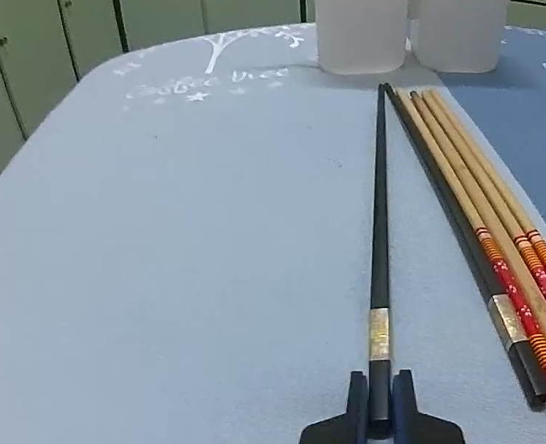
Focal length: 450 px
Not the pixel distance, the real one: how far is the bench near <123, 240> from the surface at <237, 256>? (Unit: cm) Just the number. -> 5.9
Who's closer to the camera, the surface at <544, 75> or the bench near <123, 240>? -> bench near <123, 240>
Of the surface at <520, 42> and the surface at <297, 5>, which sits deeper in the scene? -> surface at <297, 5>
How far does the surface at <125, 153> lie from the point of view of this shot? (Unit: cm) Just the number. -> 26.7
If I'm looking through this camera, how far away is the surface at <324, 301>? (Unit: cm) Just the number. -> 15.3
